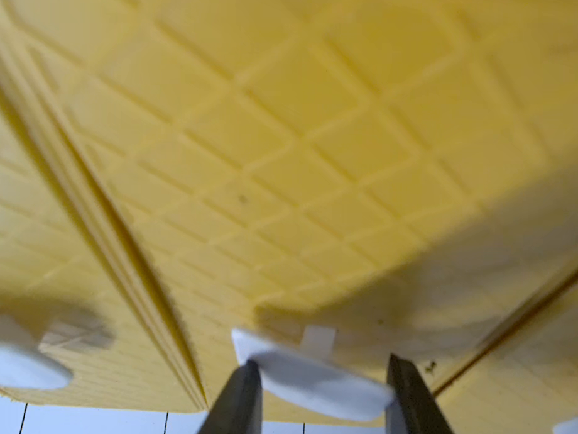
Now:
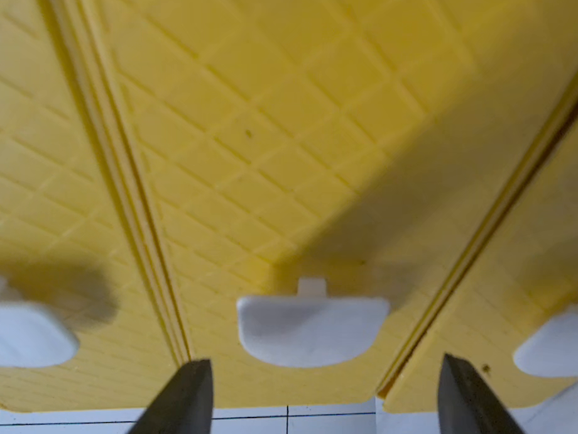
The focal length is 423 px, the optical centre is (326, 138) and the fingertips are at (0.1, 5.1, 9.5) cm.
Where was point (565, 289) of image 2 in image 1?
out of view
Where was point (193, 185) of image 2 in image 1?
[183, 238]
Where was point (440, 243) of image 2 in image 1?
[473, 314]
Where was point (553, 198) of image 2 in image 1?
out of view
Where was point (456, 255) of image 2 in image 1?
[491, 326]
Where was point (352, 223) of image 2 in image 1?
[366, 291]
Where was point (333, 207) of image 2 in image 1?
[346, 273]
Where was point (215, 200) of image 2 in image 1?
[210, 253]
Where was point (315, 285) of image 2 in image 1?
[324, 334]
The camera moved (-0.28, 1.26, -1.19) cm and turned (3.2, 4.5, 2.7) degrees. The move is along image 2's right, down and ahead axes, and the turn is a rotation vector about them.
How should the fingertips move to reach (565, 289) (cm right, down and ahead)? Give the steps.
In image 1: out of view, so can't triangulate
Estimated depth ≈ 11.0 cm
Right of the camera ≈ 6.2 cm
Down from the camera ≈ 3.7 cm
Offset = (right, down, depth) - fingertips = (6.2, 3.7, 11.0) - (0.1, 5.1, 9.5) = (6.1, -1.4, 1.5) cm
Between the fingers? no
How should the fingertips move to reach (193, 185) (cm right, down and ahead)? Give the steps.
In image 1: (183, 238)
Lens distortion: small
With the camera's turn undone = (183, 238) rotated by (-3.2, -4.5, -2.7) degrees = (148, 275)
Shift in y = 275 - 185 = 90 px
Pixels from centre = 275 - 138 = 137 px
Depth = (focal length * move down - pixels from centre * move ahead) / shift = (423 * 1.26 - 137 * (-1.19)) / 90 = (532.98 - (-163.03)) / 90 = 696.01 / 90 = 7.7 cm
Right of the camera = (x - centre x) * depth / focal length = (193 - 326) * 7.7 / 423 = -2.4 cm
Down from the camera = (y - centre y) * depth / focal length = (185 - 138) * 7.7 / 423 = 0.9 cm
Offset = (right, down, depth) - fingertips = (-2.4, 0.9, 7.7) - (0.1, 5.1, 9.5) = (-2.5, -4.2, -1.8) cm
Between the fingers? no
